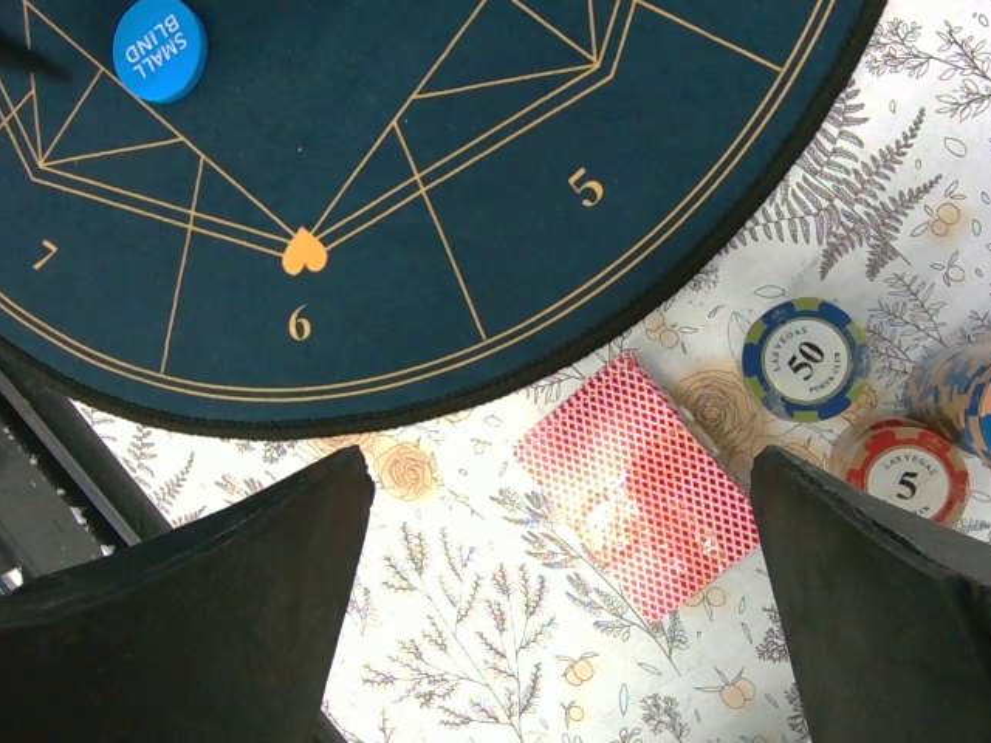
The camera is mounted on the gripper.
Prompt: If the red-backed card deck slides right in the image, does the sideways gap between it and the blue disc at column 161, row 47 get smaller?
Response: No.

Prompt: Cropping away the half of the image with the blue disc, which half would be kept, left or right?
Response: Right.

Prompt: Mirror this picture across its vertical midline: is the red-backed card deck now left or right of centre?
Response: Left.

